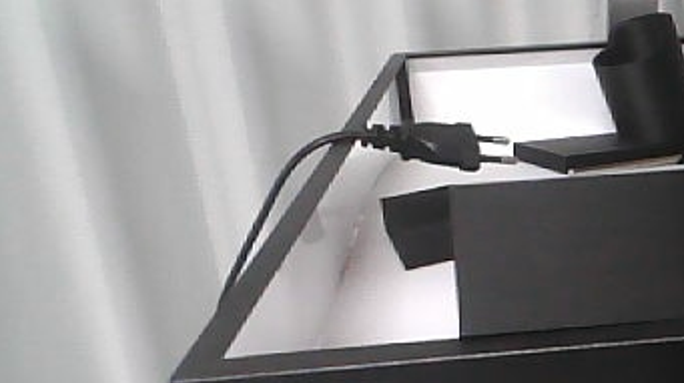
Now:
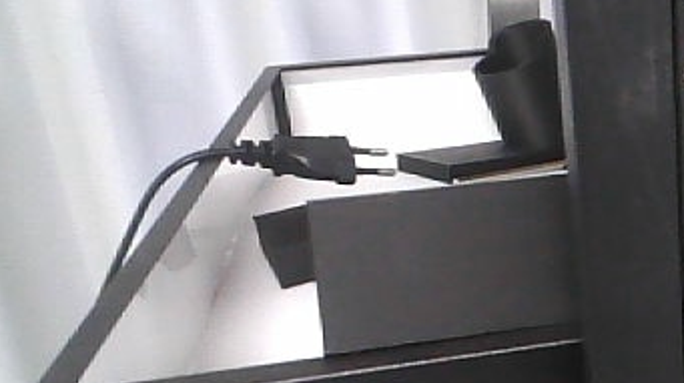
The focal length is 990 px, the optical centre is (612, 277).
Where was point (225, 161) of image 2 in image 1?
[357, 144]
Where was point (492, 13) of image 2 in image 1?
[612, 6]
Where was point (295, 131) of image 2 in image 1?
[418, 117]
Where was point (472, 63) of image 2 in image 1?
[591, 55]
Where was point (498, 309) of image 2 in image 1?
[630, 301]
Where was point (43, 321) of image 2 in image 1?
[167, 291]
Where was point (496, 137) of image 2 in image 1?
[610, 129]
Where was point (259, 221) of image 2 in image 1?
[386, 203]
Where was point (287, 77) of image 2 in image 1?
[412, 64]
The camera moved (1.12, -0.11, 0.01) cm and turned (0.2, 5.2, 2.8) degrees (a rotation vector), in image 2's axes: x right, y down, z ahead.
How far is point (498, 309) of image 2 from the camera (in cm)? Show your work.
Match in image 1: (630, 301)
Lens distortion: small
Without the rotation = (630, 301) rotated by (-0.2, -5.2, -2.8) degrees = (541, 306)
Parallax in x = 541 - 498 = 43 px
Pixels from centre = 541 - 612 = -71 px
Depth = (focal length × move right - pixels from centre × move ahead) / parallax = (990 × 1.12 - (-71) × 0.01) / 43 = (1108.8 - (-0.71)) / 43 = 1109.51 / 43 = 25.8 cm
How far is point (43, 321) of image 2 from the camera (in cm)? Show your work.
Match in image 1: (167, 291)
Lens distortion: small
Without the rotation = (167, 291) rotated by (-0.2, -5.2, -2.8) degrees = (55, 320)
Parallax in x = 55 - 43 = 12 px
Pixels from centre = 55 - 612 = -557 px
Depth = (focal length × move right - pixels from centre × move ahead) / parallax = (990 × 1.12 - (-557) × 0.01) / 12 = (1108.8 - (-5.57)) / 12 = 1114.37 / 12 = 92.9 cm
